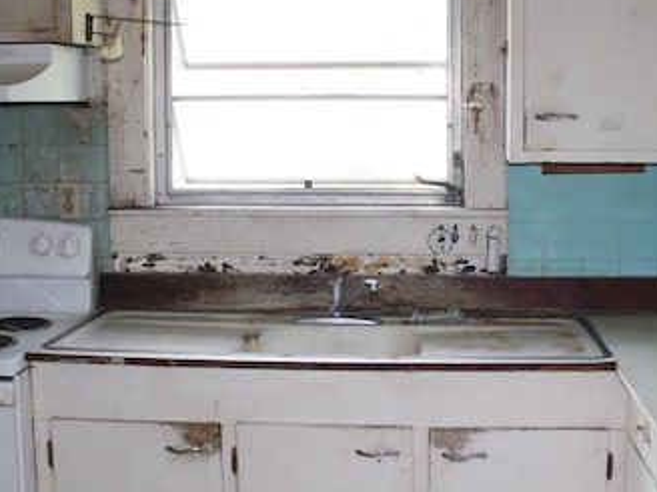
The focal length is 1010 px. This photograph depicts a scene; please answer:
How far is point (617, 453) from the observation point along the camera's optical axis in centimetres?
250

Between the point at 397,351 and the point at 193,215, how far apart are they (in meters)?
0.78

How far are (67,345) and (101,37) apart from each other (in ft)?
3.22

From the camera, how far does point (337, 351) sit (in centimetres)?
300

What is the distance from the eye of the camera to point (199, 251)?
3.20m

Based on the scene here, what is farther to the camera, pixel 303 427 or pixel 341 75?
pixel 341 75

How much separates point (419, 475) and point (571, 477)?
1.25 ft

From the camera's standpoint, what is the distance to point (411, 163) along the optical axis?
10.4 ft

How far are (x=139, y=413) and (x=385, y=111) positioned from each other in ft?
3.96

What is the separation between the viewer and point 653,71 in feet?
8.75

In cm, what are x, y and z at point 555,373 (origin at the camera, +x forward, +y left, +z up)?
(251, -57, -32)

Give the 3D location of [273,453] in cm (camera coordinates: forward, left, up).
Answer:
(262, 14, -53)

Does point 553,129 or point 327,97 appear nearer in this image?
point 553,129

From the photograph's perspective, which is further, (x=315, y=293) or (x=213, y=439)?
(x=315, y=293)

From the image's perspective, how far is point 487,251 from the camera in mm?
3070

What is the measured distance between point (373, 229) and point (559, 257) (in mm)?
578

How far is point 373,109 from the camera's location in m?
3.17

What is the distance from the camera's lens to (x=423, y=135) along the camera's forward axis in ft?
10.4

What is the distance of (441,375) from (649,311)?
85cm

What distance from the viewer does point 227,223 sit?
3171mm

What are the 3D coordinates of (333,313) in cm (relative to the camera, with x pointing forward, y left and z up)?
(306, -2, -20)
